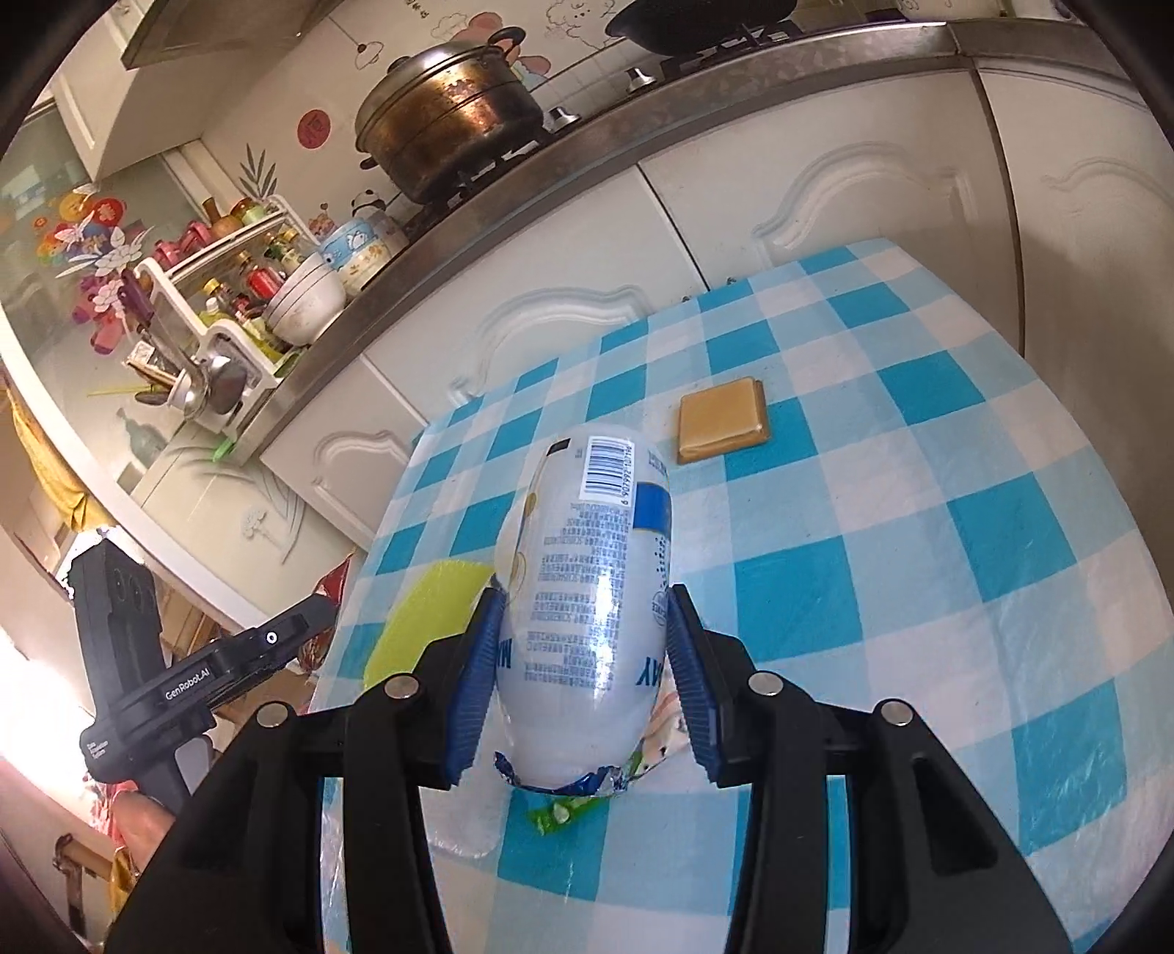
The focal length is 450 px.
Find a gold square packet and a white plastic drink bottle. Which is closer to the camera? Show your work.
Gold square packet: pixel (723, 418), depth ≈ 28.0 cm
White plastic drink bottle: pixel (587, 587), depth ≈ 10.0 cm
Depths: 10.0 < 28.0
Answer: white plastic drink bottle
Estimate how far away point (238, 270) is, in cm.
57.8
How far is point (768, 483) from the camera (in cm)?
23.9
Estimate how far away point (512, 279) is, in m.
0.45
